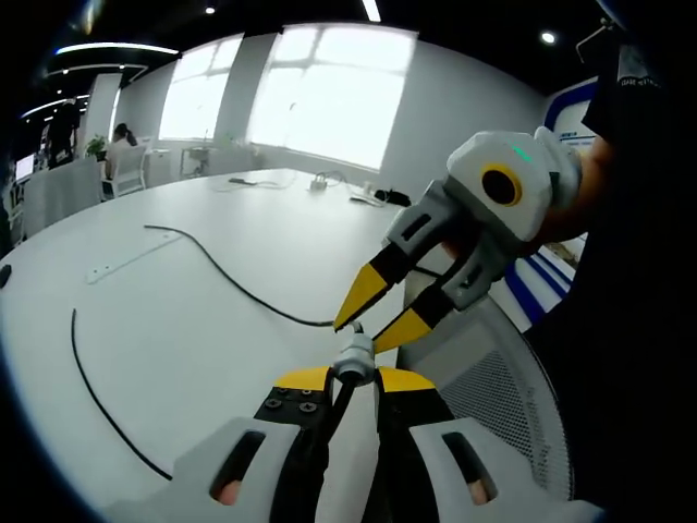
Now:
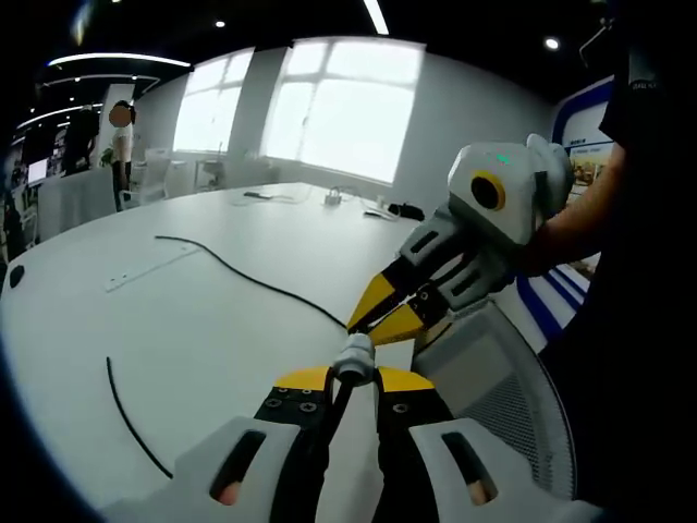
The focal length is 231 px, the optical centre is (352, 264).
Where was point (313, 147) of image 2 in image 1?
[299, 133]
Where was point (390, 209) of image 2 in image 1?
[376, 195]
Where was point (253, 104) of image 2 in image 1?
[240, 90]
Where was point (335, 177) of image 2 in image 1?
[322, 162]
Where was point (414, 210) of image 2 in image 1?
[401, 197]
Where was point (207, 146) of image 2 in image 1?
[193, 133]
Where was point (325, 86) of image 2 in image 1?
[314, 72]
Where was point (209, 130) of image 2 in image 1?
[195, 117]
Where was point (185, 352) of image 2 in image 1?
[167, 345]
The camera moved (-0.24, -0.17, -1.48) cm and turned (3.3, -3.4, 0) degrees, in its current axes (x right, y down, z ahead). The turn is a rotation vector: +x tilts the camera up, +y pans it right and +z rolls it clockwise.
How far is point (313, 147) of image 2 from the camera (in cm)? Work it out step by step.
Same point in image 1: (299, 133)
Lens distortion: too large to triangulate
Depth by eye ≈ 255.2 cm
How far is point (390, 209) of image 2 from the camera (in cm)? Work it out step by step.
Same point in image 1: (376, 195)
Lens distortion: small
Corrected for the turn = (376, 195) rotated by (-3.3, 3.4, 0) degrees = (389, 209)
Parallax in x = 389 − 390 = -1 px, too small to triangulate
Depth by eye ≈ 169.4 cm
